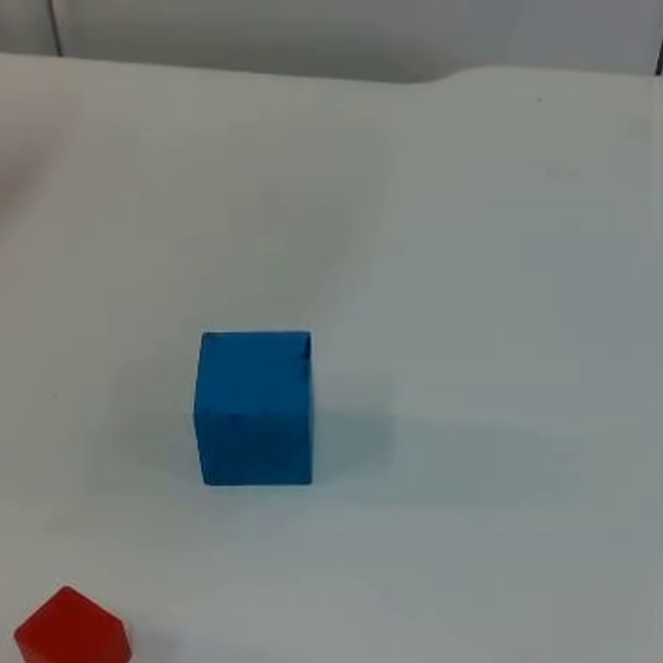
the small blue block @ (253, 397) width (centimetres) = 4.9
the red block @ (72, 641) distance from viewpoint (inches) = 16.8
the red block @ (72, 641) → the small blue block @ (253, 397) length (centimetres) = 12.4
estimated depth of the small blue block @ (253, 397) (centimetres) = 47.3
